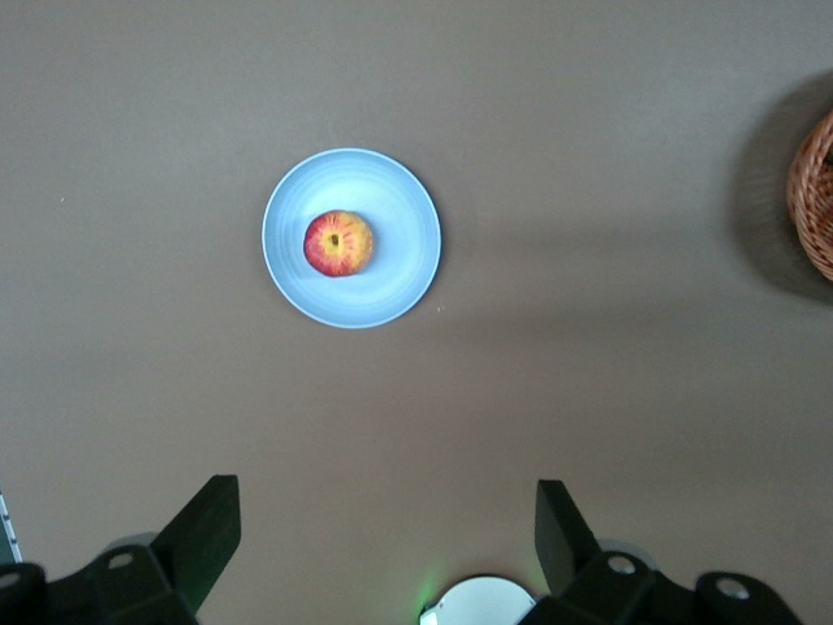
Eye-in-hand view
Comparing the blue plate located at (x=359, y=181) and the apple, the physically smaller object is the apple.
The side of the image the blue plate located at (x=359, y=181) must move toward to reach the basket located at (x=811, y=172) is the right.
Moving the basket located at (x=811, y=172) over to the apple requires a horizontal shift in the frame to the left.
